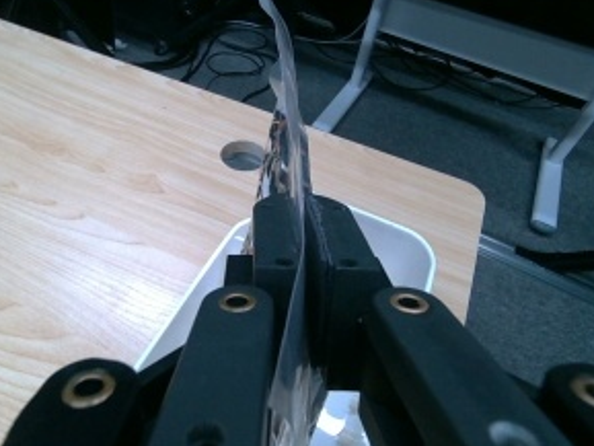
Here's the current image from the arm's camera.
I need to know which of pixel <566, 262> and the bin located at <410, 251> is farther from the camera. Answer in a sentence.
Checking pixel <566, 262> against the bin located at <410, 251>, the farther from the camera turns out to be pixel <566, 262>.
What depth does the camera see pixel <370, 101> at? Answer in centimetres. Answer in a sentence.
Relative to the camera, pixel <370, 101> sits at a depth of 164.5 cm.
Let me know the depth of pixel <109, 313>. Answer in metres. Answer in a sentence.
The camera sees pixel <109, 313> at a depth of 0.334 m.
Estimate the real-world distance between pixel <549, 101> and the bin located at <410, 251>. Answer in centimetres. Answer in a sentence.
The direct distance between pixel <549, 101> and the bin located at <410, 251> works out to 178.9 cm.
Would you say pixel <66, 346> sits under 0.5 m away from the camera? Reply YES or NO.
YES
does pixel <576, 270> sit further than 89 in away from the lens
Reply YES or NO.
NO
